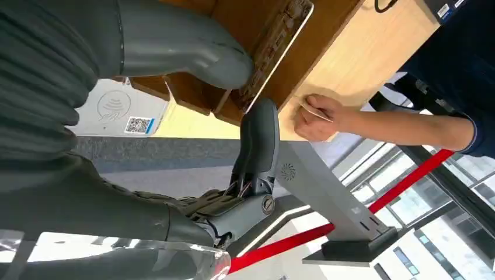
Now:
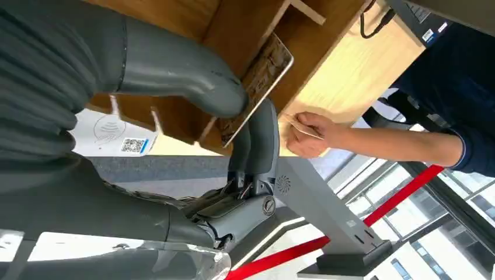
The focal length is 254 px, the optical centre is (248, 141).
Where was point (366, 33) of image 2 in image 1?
[380, 7]
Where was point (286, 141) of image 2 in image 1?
[294, 124]
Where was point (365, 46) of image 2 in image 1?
[378, 22]
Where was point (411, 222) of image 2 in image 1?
[414, 210]
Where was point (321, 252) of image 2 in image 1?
[326, 239]
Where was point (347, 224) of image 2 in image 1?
[352, 211]
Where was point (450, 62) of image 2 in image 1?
[463, 42]
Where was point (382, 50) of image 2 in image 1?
[395, 27]
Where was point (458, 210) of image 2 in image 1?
[462, 198]
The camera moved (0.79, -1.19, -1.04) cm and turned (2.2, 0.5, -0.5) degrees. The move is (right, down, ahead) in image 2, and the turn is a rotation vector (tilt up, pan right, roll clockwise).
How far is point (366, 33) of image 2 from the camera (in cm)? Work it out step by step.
In image 1: (380, 7)
Lens distortion: small
Without the rotation = (380, 7) rotated by (-2.2, -0.5, 0.5) degrees = (376, 21)
Shift in y = 21 − 33 = -12 px
Pixels from centre = 21 − 141 = -120 px
Depth = (focal length × move down − pixels from centre × move ahead) ÷ shift = (254 × (-1.19) − (-120) × (-1.04)) ÷ (-12) = (-302.26 − 124.8) ÷ (-12) = -427.06 ÷ (-12) = 35.6 cm
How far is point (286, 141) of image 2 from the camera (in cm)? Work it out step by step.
In image 1: (294, 124)
Lens distortion: small
Without the rotation = (294, 124) rotated by (-2.2, -0.5, 0.5) degrees = (292, 134)
Shift in y = 134 − 141 = -7 px, too small to triangulate
Estimated depth ≈ 47.7 cm
